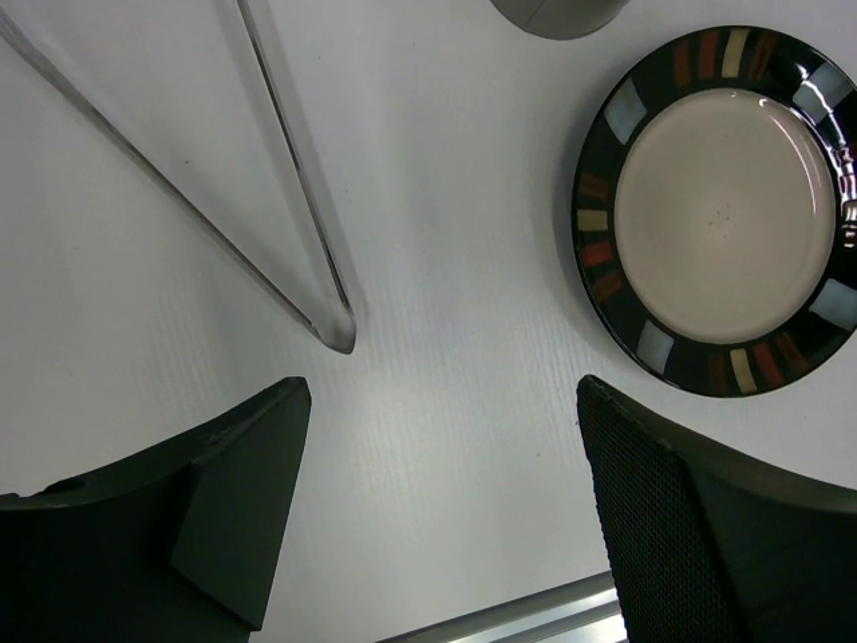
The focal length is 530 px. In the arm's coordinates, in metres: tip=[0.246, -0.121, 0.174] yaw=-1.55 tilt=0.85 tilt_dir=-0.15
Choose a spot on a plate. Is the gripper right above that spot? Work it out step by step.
Plate: at (715, 190)
Spot straight below the gripper: (389, 346)
Offset right in the image ≈ 0.206 m
Offset up in the image ≈ 0.095 m
Image right, in the arm's axes = (cos(yaw), sin(yaw)) = (cos(-1.55), sin(-1.55)) = (0.021, -1.000)
Image up, in the arm's axes = (-sin(yaw), cos(yaw)) = (1.000, 0.021)
Move = offset right · image right + offset up · image up = 0.206 · (0.021, -1.000) + 0.095 · (1.000, 0.021) = (0.099, -0.204) m
Goal = tip + move = (0.246, -0.121) + (0.099, -0.204) = (0.345, -0.325) m
Length of the move = √(0.099² + (-0.204)²) = 0.227 m
Lined up (within 0.02 m)? 0.227 ≥ 0.02, so no
